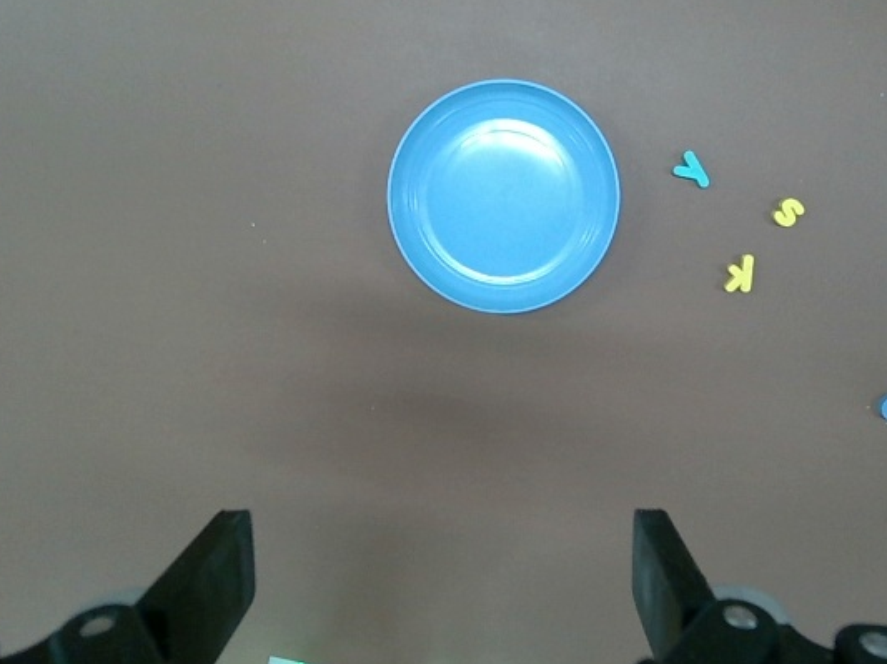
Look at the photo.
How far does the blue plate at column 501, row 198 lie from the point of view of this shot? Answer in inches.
22.2 in
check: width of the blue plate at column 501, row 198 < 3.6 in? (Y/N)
N
